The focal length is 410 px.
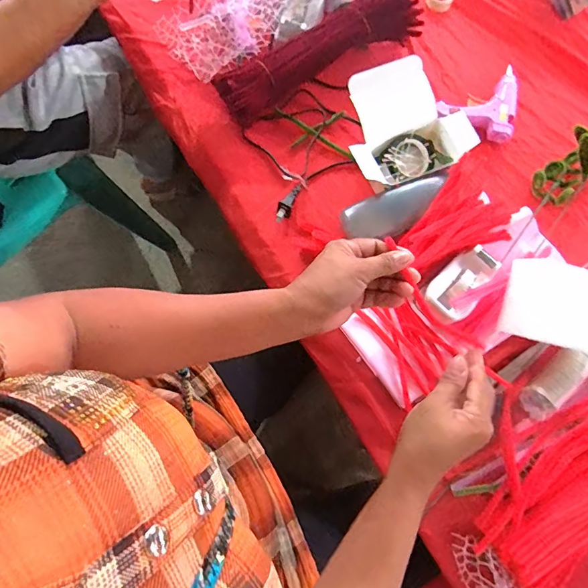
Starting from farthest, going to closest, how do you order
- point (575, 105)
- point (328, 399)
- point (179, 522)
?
point (328, 399)
point (575, 105)
point (179, 522)

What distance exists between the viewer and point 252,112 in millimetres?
555

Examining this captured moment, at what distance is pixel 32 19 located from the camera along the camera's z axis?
44.5 cm

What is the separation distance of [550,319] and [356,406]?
23.7 centimetres

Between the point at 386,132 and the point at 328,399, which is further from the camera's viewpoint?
the point at 328,399

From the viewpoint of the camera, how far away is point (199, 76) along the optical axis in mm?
575

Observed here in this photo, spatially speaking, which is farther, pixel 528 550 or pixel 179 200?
pixel 179 200

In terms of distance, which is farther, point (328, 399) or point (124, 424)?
point (328, 399)

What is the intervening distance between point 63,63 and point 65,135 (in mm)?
99

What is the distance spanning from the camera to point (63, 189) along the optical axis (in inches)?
26.25

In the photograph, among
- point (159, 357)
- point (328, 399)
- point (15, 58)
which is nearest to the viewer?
point (159, 357)

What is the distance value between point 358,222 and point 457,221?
11.4 cm

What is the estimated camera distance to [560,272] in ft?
1.481

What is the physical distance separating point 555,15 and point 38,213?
858 millimetres

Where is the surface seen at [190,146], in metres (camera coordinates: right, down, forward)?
(-0.142, -0.202, 0.562)

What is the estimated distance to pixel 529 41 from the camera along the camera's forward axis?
611 millimetres

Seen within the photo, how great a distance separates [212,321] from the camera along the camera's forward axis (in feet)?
1.197

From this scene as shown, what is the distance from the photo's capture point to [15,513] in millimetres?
164

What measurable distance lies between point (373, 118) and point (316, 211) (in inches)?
5.34

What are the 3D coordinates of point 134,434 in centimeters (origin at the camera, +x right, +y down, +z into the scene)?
(-8.7, 7.7, 22.4)

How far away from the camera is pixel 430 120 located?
527 millimetres

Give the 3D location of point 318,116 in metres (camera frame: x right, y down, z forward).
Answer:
(0.033, -0.242, 0.561)

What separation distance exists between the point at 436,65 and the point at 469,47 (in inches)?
2.55
